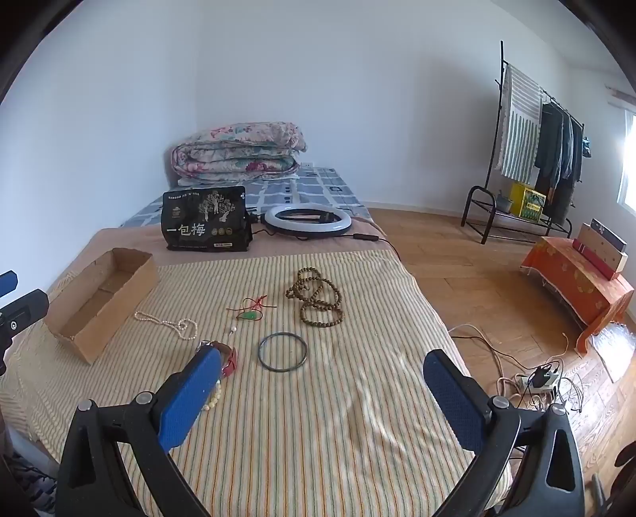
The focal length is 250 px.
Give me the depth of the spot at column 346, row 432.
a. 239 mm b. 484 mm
a.
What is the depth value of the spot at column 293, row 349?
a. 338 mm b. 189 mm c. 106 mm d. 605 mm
a.
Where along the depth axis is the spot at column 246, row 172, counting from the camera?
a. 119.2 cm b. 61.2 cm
a.
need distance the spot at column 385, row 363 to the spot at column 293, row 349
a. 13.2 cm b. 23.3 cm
a.
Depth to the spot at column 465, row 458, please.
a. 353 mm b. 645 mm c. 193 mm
c.
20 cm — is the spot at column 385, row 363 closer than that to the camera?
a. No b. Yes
a.
